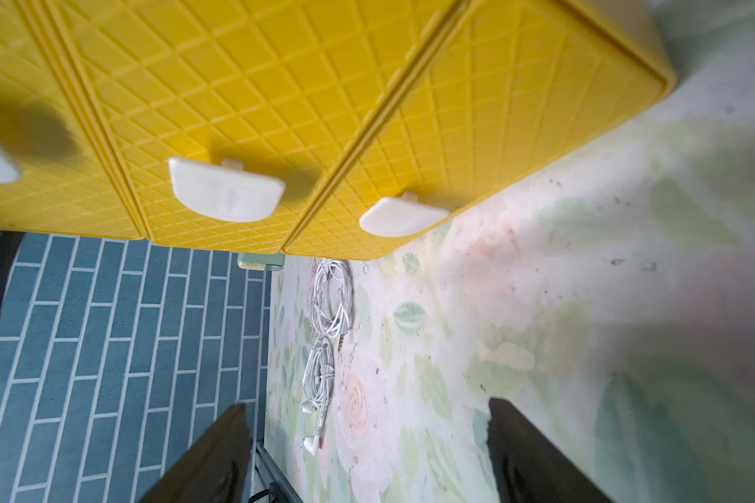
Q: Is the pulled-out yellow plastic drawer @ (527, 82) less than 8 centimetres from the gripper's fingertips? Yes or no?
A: no
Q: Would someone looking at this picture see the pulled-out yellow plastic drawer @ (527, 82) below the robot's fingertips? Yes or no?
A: no
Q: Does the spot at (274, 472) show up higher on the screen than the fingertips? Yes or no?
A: no
